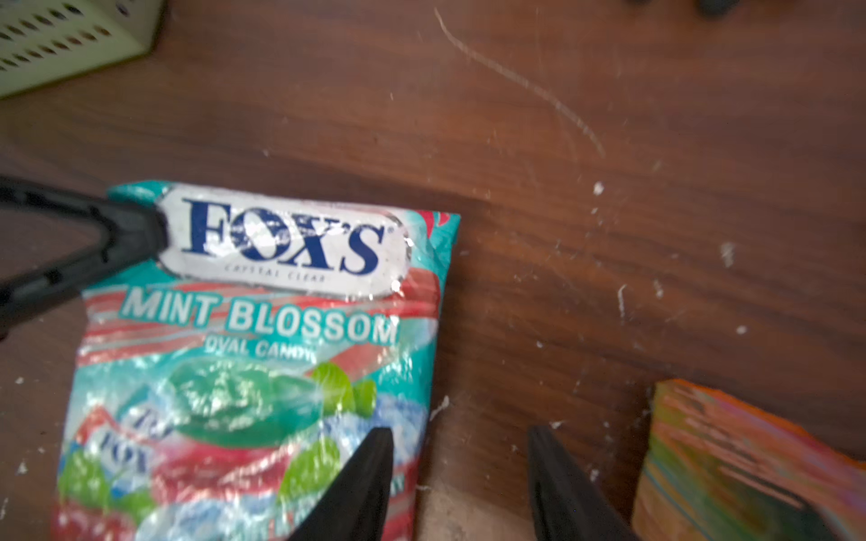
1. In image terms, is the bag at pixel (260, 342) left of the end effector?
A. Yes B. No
A.
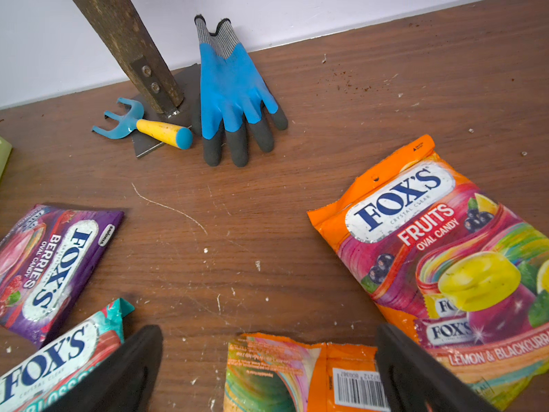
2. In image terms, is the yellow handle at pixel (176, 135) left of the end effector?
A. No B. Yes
B.
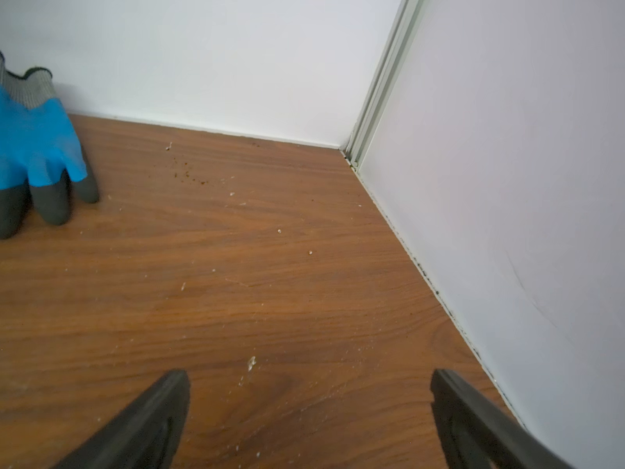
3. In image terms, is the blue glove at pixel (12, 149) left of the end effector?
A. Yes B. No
A.
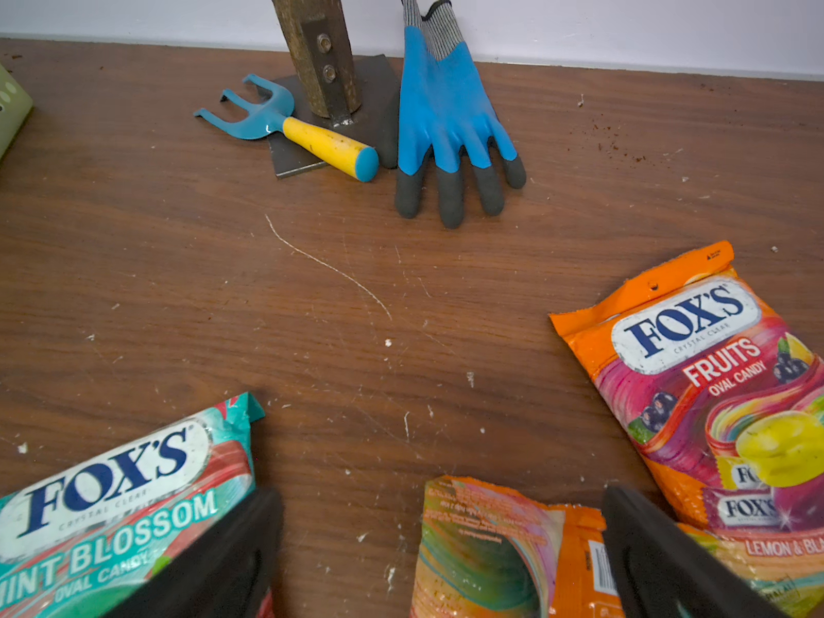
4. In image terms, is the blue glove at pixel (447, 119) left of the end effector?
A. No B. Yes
A.
